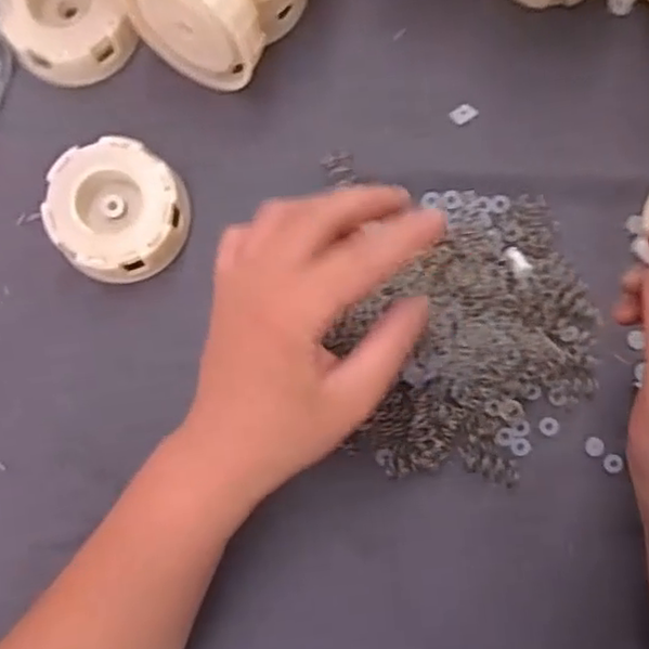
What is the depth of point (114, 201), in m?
0.331
